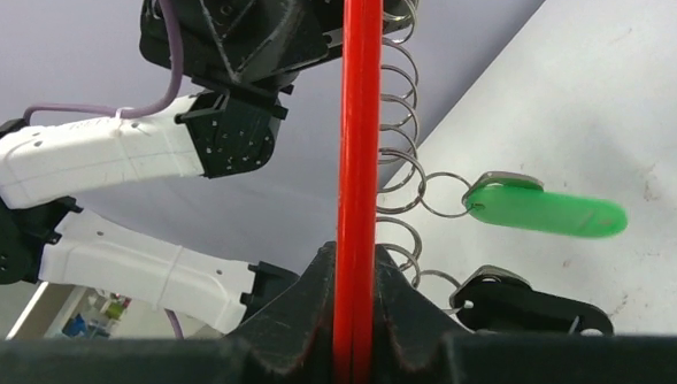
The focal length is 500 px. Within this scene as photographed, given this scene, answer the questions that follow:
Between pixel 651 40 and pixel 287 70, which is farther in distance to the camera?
pixel 651 40

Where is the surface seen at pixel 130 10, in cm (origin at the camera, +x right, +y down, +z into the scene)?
(-26.5, -23.1, 64.6)

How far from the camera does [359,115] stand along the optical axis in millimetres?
86

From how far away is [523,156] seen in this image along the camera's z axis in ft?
1.605

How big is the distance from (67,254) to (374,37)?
475 mm

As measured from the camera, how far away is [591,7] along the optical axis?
507 millimetres

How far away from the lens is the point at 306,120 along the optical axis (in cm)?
74.3

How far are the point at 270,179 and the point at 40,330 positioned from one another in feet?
1.937

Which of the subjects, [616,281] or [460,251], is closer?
[616,281]

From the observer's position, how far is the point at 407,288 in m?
0.100

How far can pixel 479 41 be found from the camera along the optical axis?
66.5cm

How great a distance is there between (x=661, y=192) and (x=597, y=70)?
0.169 meters

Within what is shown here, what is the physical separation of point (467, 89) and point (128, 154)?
47.2 centimetres

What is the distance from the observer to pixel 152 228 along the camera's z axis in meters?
0.866

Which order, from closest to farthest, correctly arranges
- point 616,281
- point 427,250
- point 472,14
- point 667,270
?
point 667,270 < point 616,281 < point 427,250 < point 472,14

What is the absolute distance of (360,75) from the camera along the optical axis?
3.39 inches

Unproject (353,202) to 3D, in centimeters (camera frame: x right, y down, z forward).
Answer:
(0.3, 0.2, 8.8)

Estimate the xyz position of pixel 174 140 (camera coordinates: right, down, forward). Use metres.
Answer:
(-0.132, -0.041, 0.409)

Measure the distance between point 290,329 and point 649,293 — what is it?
0.299 meters

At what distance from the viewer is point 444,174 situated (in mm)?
607

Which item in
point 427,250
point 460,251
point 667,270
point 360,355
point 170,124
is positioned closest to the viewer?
point 360,355

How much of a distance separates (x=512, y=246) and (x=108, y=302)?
2811mm
